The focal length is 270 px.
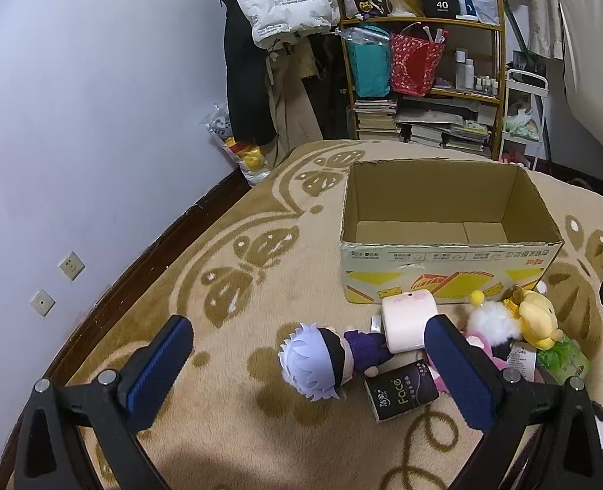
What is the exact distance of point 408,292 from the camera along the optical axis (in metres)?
0.256

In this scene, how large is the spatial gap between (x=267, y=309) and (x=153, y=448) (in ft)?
0.791

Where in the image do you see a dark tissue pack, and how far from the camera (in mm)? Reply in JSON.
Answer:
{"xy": [402, 390], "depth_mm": 220}

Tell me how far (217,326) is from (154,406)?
287 millimetres

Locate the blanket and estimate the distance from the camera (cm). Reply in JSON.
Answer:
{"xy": [233, 415], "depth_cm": 24.7}

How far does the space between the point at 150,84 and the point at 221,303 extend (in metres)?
1.028

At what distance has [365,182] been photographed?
35.3 cm

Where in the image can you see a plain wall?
[69,104]

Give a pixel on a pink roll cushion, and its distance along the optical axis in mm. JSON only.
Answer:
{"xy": [408, 322], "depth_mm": 225}

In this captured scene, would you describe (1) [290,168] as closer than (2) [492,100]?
Yes

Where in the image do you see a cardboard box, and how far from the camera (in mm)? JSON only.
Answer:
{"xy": [446, 255], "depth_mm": 226}

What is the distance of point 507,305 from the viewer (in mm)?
225

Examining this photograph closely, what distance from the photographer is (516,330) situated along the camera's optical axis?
19.4 centimetres

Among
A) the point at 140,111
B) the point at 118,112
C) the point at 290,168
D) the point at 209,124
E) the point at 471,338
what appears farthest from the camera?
the point at 209,124

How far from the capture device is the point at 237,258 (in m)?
0.431

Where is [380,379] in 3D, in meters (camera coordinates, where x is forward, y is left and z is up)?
(0.234, -0.075, -0.130)

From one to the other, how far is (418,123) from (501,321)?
43.49 inches

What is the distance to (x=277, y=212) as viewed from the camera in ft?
1.629

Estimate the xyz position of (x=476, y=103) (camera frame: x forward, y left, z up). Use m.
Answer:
(0.901, -0.764, 0.617)

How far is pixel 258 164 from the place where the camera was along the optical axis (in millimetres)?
1258

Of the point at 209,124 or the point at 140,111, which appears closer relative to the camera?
the point at 140,111

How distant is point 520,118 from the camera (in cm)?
78.2
